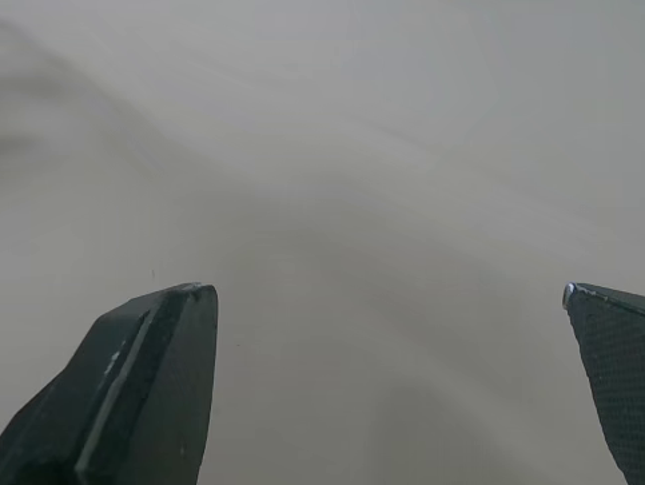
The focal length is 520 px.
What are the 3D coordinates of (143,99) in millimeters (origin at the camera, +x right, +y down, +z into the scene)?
(-95, -75, 281)

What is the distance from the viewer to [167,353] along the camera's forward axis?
0.07 m

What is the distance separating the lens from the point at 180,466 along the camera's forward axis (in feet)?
0.24

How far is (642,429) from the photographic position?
74 millimetres

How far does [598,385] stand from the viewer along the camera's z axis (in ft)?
0.29

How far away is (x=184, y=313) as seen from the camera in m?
0.08

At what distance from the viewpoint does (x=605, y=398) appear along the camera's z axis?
0.278 ft

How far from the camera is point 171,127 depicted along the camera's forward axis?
0.849ft

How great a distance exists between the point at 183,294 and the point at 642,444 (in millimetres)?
73

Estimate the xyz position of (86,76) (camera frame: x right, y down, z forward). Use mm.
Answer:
(-135, -94, 303)

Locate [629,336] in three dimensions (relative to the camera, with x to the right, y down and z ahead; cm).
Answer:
(4.7, 1.4, 7.8)

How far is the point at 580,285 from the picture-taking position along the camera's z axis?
96mm

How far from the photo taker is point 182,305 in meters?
0.08
